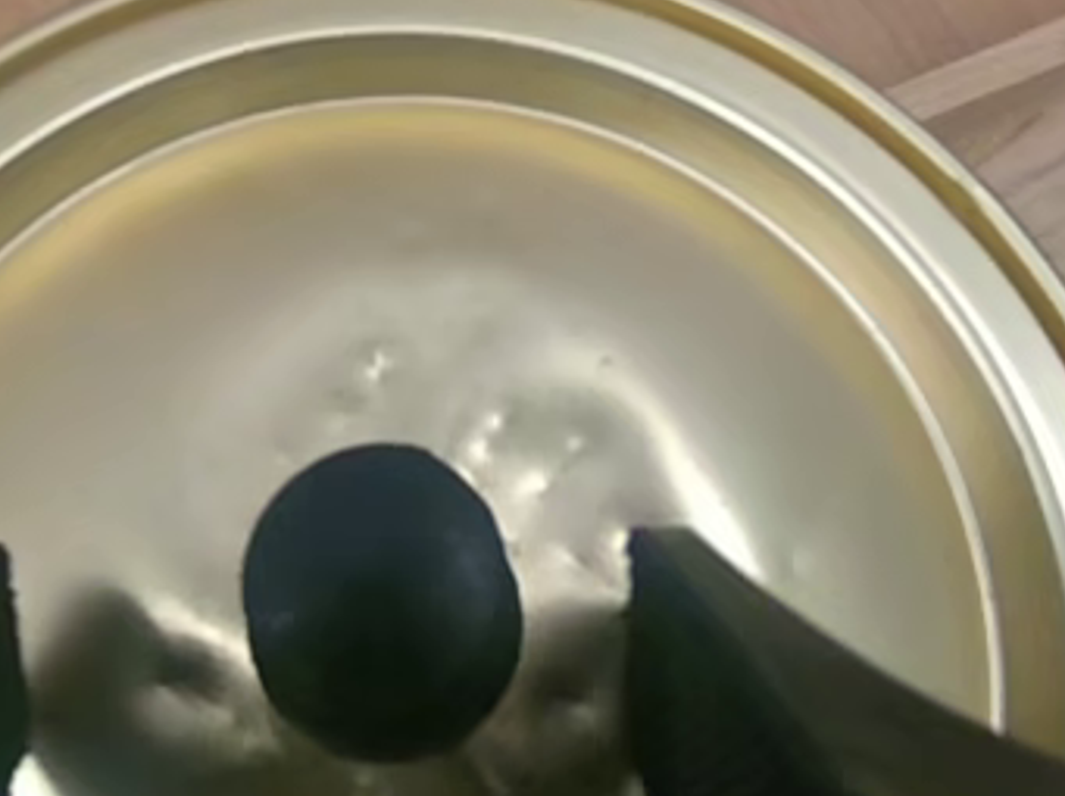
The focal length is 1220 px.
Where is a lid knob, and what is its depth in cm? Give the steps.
Pixel: (376, 579)
Edges: (336, 453), (422, 753)
Size in the image = sqrt((422 - 336)^2 + (753 - 453)^2) = 312 px
Real size ≈ 2.8 cm
Distance from the camera = focal length * real size / size in the image = 1220 * 2.8 / 312 = 10.9 cm
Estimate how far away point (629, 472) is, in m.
0.13
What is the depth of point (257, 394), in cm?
13.8
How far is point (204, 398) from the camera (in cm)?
13.8
